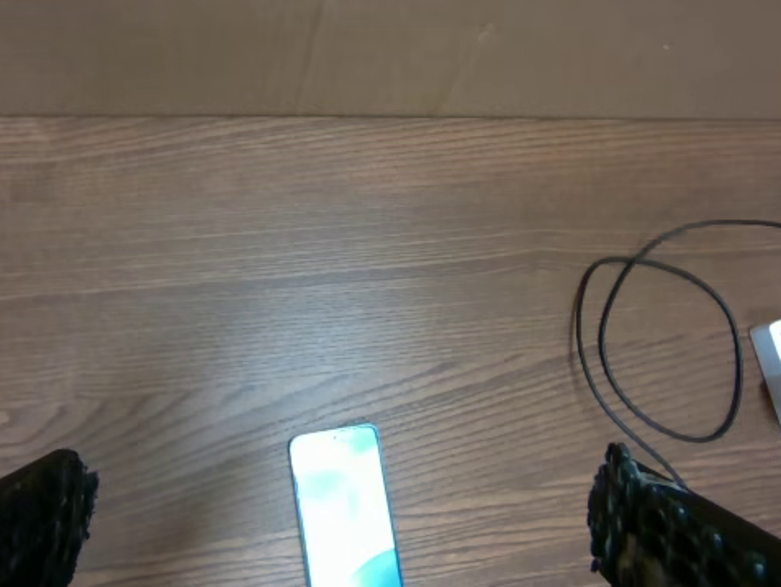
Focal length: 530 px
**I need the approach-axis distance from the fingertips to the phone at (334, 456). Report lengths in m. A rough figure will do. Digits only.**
0.27

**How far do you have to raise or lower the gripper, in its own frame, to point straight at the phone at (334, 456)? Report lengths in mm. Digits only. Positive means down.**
245

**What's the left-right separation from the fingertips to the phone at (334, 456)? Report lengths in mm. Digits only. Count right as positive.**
-12

